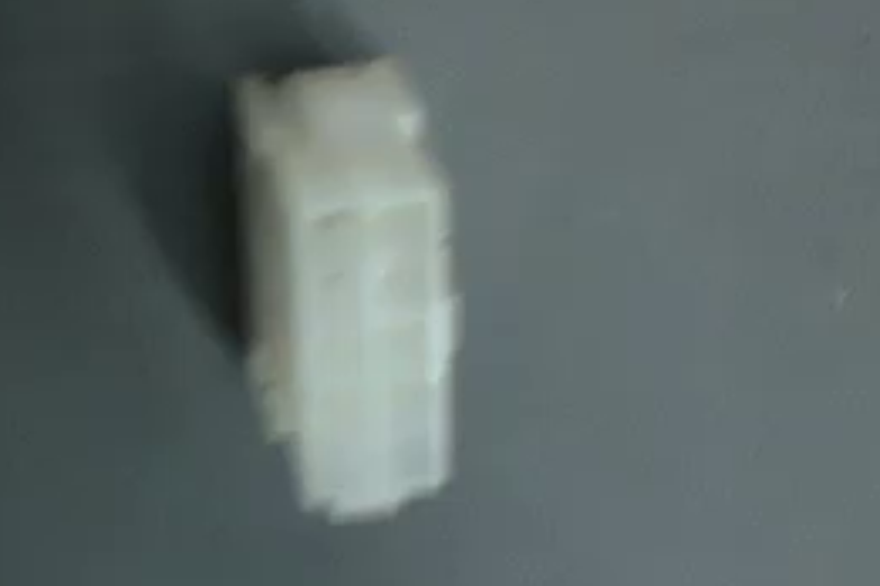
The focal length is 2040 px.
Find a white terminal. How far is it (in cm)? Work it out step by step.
Pixel: (355, 318)
Opposite edges: (339, 67), (363, 518)
Span in the image = sqrt((363 - 339)^2 + (518 - 67)^2) = 452 px
True span: about 3.2 cm
Depth = focal length * true span / span in the image = 2040 * 3.2 / 452 = 14.4 cm
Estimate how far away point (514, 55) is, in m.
0.155
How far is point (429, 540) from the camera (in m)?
0.173
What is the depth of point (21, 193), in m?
0.156
